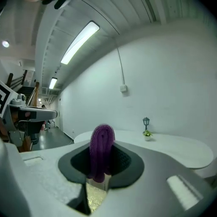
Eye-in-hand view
In this image, the depth of the cloth located at (102, 149) is roughly 8.3 cm.
Seen from the camera, point (112, 60) lies at a depth of 99.1 cm.
From the camera's viewpoint, the closer of point (143, 90) and point (53, 63) is point (143, 90).
The estimated distance from point (114, 61) to the cloth located at (102, 149) is 123.8 cm.
The image puts point (62, 93) at a depth of 267.4 cm.
